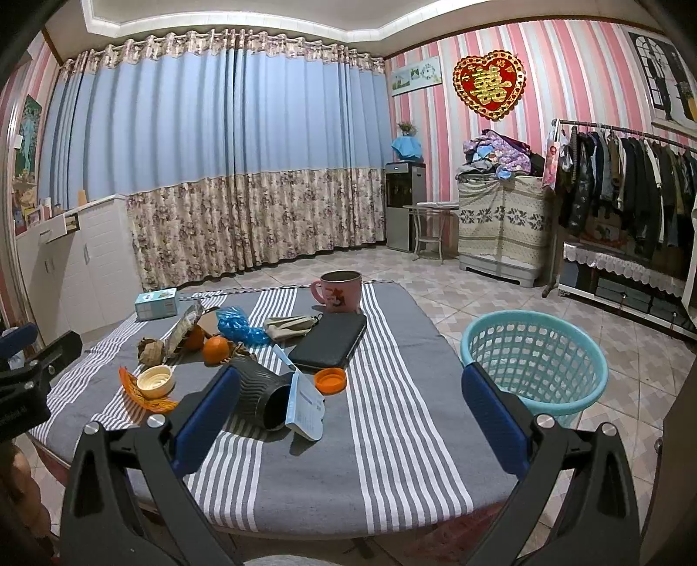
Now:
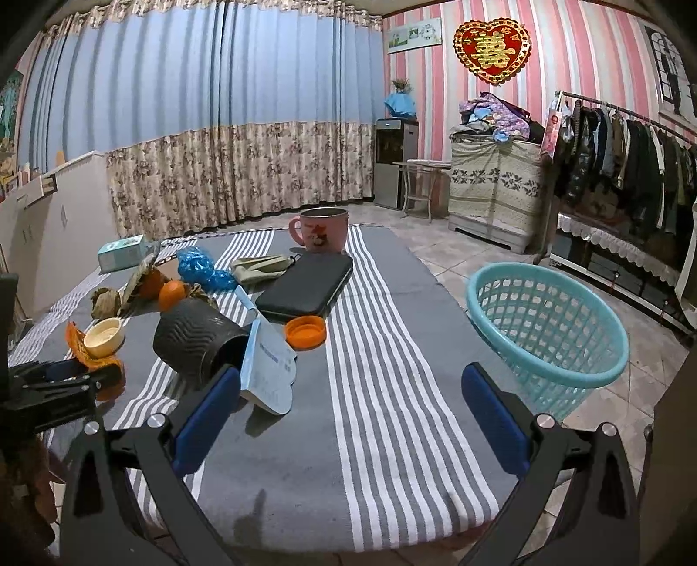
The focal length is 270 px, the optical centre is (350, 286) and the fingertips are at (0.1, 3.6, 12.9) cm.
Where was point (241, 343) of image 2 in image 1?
[286, 390]
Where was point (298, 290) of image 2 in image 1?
[323, 347]
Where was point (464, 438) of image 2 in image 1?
[449, 456]
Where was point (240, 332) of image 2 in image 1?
[284, 383]
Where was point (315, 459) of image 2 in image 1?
[343, 470]
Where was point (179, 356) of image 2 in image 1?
[238, 401]
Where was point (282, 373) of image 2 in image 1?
[315, 411]
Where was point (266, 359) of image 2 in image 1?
[304, 402]
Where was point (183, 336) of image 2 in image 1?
[241, 386]
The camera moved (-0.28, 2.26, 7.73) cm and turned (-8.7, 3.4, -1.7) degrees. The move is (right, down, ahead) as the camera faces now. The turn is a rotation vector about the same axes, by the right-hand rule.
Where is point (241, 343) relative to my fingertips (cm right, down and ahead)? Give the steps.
Same point in image 1: (286, 390)
Lens distortion: small
Without the rotation = (286, 390) rotated by (8.7, -3.4, 1.7) degrees = (270, 344)
Parallax in x = 270 - 241 = 29 px
Pixels from centre = 270 - 350 = -80 px
Depth = (focal length × move right - pixels from centre × move ahead) / parallax = (270 × (-0.28) - (-80) × 7.73) / 29 = (-75.6 - (-618.4)) / 29 = 542.8 / 29 = 18.7 cm
Right of the camera ≈ -8.1 cm
Down from the camera ≈ 4.3 cm
Offset = (right, down, depth) - fingertips = (-8.1, 4.3, 18.7) - (0.1, 3.6, 12.9) = (-8.2, 0.7, 5.8) cm
Between the fingers? no
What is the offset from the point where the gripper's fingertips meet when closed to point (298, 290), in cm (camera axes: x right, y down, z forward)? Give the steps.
Same point in image 1: (323, 347)
Lens distortion: too large to triangulate
Estimated depth ≈ 30.9 cm
Right of the camera = (x - centre x) × depth / focal length = (298 - 350) × 30.9 / 270 = -6.0 cm
Down from the camera = (y - centre y) × depth / focal length = (290 - 286) × 30.9 / 270 = 0.5 cm
Offset = (right, down, depth) - fingertips = (-6.0, 0.5, 30.9) - (0.1, 3.6, 12.9) = (-6.1, -3.1, 18.0) cm
Between the fingers? no
